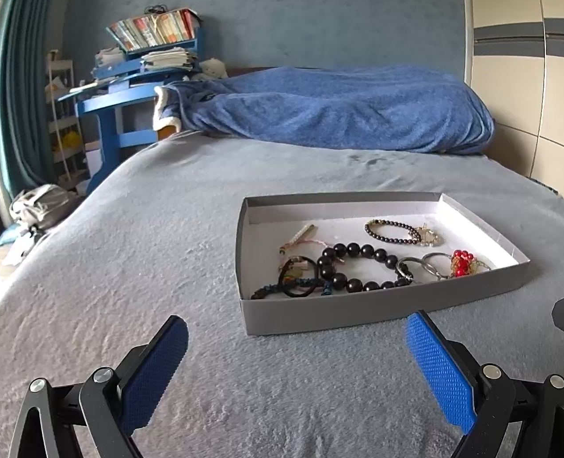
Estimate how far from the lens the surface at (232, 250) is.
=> The surface at (232, 250) sits about 29.6 centimetres away.
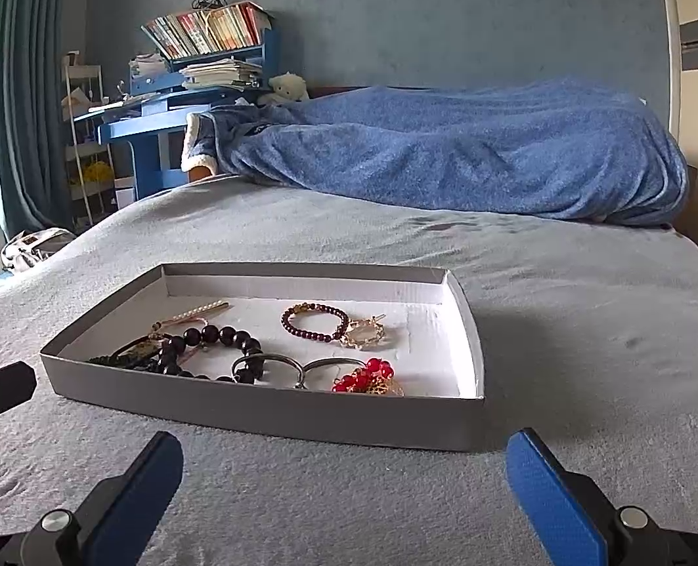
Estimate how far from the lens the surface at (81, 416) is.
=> The surface at (81, 416) sits about 21.7 centimetres away.
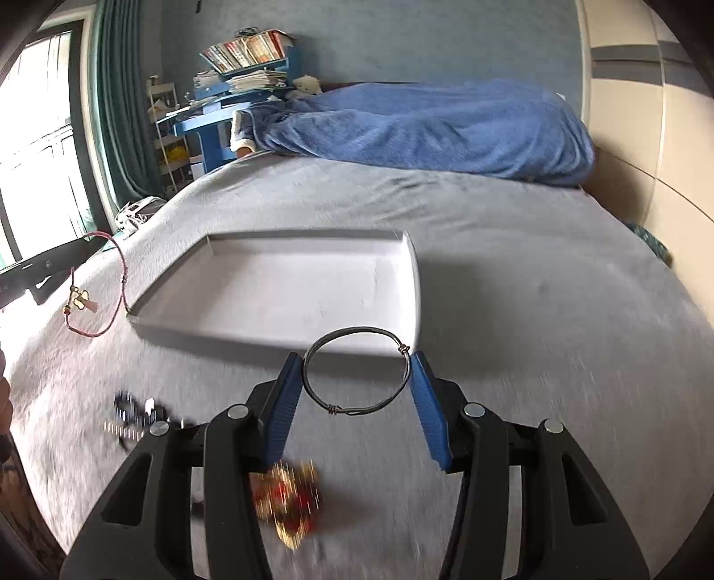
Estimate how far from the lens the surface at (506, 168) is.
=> The surface at (506, 168) sits about 72.0 centimetres away.
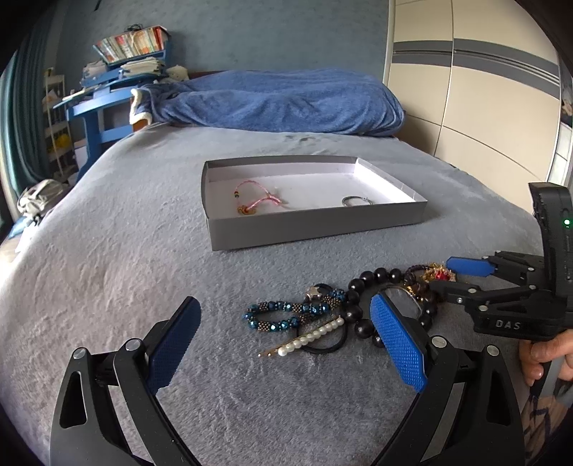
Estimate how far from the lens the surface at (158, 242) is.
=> The surface at (158, 242) sits about 21.0 centimetres away.
